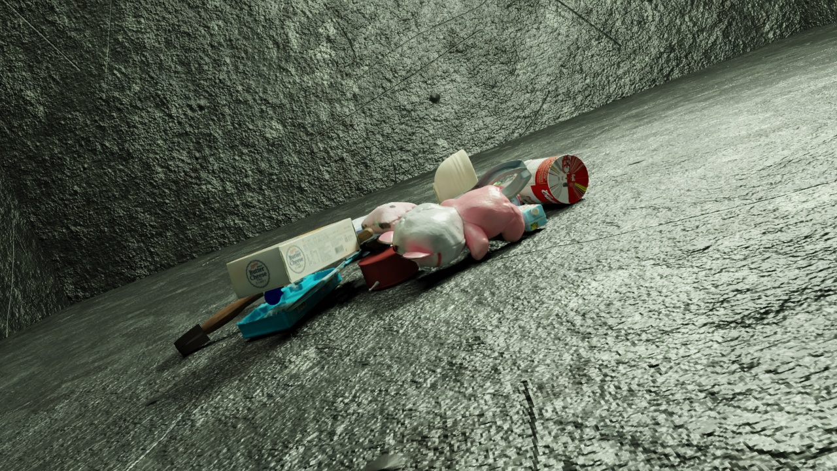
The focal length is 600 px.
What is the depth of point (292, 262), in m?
0.905
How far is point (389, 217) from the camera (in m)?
1.030
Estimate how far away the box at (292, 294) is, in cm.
101.5
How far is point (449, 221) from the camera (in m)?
0.886
